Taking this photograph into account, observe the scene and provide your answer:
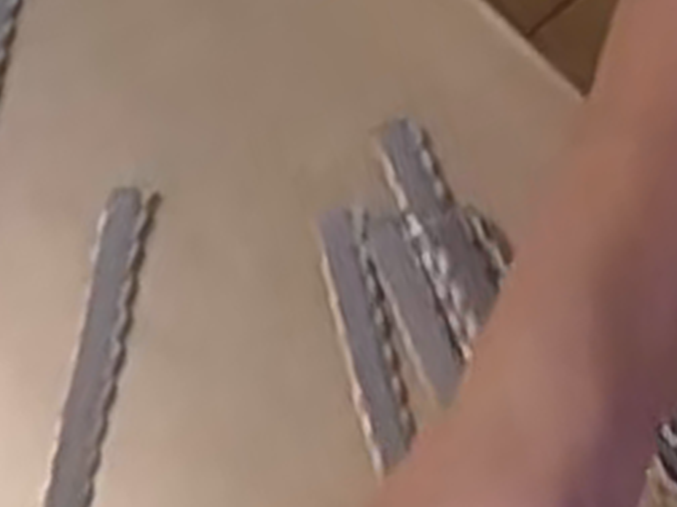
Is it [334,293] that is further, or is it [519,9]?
[519,9]

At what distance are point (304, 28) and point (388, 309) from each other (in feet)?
0.279

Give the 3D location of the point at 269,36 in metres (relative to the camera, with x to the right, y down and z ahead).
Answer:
(-0.019, -0.061, 0.493)

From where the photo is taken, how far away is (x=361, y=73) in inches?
19.19

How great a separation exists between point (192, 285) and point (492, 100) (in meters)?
0.095

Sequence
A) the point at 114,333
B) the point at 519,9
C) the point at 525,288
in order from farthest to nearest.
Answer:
the point at 519,9, the point at 114,333, the point at 525,288

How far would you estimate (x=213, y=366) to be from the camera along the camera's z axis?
0.467m

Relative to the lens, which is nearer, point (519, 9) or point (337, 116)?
point (337, 116)

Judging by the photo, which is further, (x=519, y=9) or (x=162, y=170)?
(x=519, y=9)

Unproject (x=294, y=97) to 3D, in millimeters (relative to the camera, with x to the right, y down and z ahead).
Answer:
(-12, -43, 487)

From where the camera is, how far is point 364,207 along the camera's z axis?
0.475 m

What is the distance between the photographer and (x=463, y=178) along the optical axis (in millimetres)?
473

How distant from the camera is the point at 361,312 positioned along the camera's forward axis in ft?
1.538

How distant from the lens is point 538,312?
1.098 ft

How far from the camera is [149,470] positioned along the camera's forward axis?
0.455 meters

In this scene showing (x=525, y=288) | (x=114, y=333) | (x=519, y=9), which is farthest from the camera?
(x=519, y=9)

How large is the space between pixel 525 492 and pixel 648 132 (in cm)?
9.5

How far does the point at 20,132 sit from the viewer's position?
482 mm

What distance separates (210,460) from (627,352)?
0.512 ft

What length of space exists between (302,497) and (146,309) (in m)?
0.066

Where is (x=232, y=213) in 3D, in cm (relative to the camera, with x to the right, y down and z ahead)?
(-2.9, -1.1, 48.0)

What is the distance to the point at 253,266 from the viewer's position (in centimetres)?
47.6

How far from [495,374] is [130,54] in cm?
20.1
